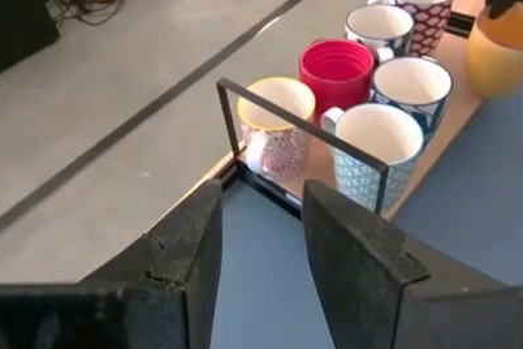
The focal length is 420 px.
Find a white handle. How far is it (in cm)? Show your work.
Position in the image: (254, 151)
Endpoints: (254, 172), (257, 131)
Span in pixels = sqrt((257 - 254)^2 + (172 - 131)^2) = 41 px
Real span: about 4.3 cm
Depth = focal length * real span / span in pixels = 420 * 4.3 / 41 = 44.0 cm
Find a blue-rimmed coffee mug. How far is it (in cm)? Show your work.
Position in the image: (410, 80)
Endpoints: (381, 64), (444, 111)
Span in pixels = sqrt((444 - 381)^2 + (111 - 64)^2) = 79 px
Real span: about 8.5 cm
Depth = focal length * real span / span in pixels = 420 * 8.5 / 79 = 45.2 cm
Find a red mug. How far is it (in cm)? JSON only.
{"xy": [335, 61], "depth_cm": 53.8}
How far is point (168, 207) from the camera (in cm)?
162.3
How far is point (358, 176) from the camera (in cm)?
41.1
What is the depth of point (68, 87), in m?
2.285
